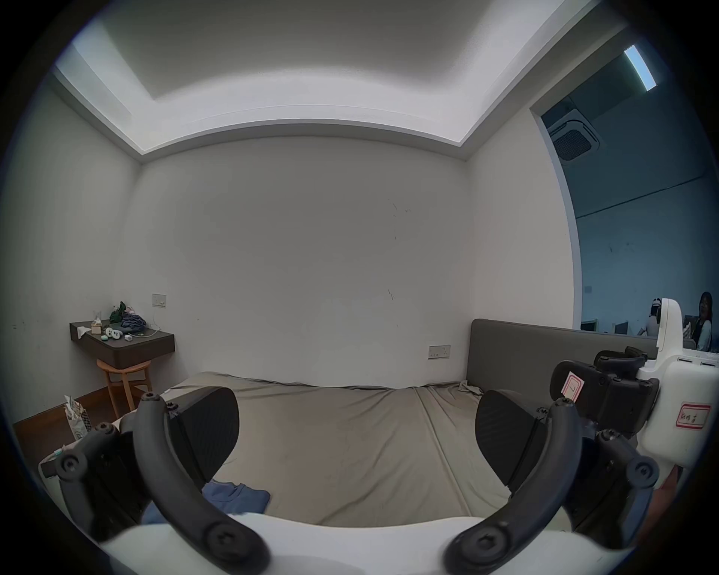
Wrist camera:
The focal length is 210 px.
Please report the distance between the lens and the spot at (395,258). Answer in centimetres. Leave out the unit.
141.8
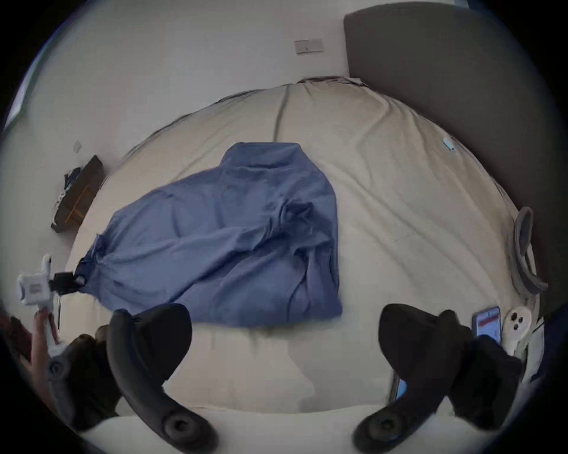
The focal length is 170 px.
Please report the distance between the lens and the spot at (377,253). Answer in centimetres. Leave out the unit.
19.7
